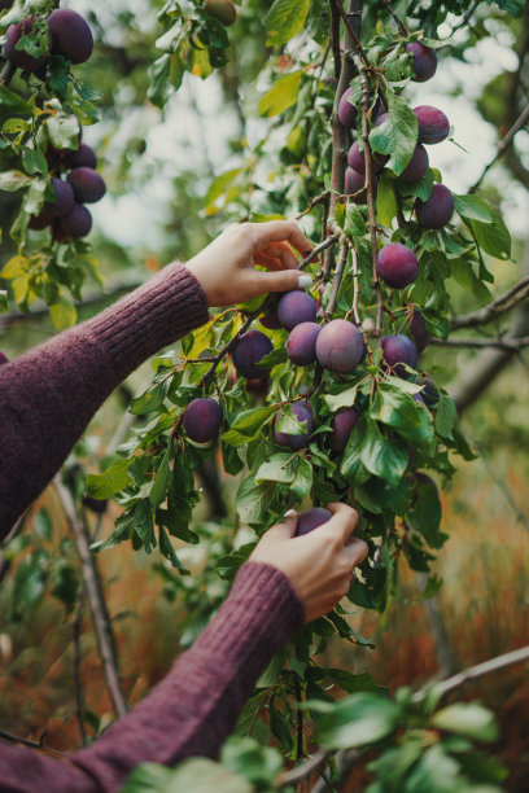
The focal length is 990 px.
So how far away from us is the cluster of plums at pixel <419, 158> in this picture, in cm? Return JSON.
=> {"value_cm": 86.1}
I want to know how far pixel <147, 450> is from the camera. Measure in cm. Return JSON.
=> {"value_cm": 91.3}
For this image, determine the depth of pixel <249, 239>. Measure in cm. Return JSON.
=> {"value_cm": 92.6}
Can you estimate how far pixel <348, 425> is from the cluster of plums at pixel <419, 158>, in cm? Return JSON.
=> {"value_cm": 24.5}
